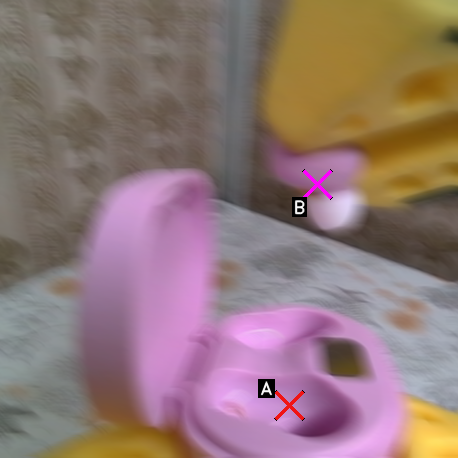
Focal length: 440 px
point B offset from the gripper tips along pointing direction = 2.0cm
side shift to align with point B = right: 0.6cm
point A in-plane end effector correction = left: 0.0cm, up: 1.4cm
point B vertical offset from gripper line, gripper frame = up: 4.6cm
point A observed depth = 7.8cm
